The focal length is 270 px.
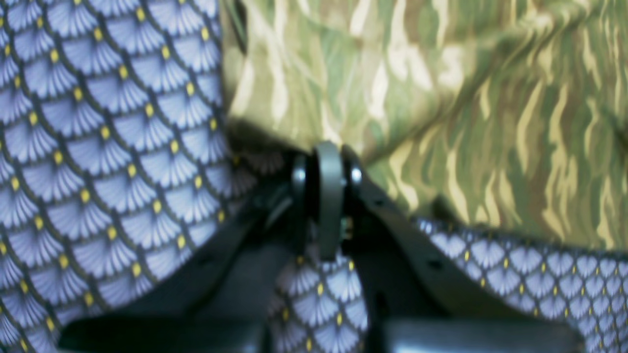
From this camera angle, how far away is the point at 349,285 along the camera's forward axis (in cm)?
18.9

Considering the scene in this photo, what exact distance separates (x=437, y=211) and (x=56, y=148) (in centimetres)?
25.0

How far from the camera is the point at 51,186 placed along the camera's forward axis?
0.506ft

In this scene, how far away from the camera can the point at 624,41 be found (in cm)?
26.2

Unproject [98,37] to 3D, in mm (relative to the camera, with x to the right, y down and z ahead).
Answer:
(-139, -90, 166)

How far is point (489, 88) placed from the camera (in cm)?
21.4

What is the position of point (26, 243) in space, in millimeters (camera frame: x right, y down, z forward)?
(-168, 37, 149)

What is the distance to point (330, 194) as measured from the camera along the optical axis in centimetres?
9.6

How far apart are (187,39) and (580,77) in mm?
338

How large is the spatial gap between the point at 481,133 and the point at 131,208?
259 mm

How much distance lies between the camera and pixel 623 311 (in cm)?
23.8

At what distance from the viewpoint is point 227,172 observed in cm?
17.6

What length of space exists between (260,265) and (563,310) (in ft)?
0.932

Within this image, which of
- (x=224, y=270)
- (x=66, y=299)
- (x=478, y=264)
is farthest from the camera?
(x=478, y=264)

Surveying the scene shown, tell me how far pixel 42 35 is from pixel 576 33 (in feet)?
1.383

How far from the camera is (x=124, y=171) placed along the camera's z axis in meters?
0.163

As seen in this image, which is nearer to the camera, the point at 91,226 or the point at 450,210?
the point at 91,226

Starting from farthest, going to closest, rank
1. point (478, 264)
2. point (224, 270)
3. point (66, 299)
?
point (478, 264), point (66, 299), point (224, 270)

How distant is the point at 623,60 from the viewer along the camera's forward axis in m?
0.260

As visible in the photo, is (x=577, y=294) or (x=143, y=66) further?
(x=577, y=294)

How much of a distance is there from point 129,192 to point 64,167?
3.9 cm

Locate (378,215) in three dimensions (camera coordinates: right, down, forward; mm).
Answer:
(18, 11, 81)
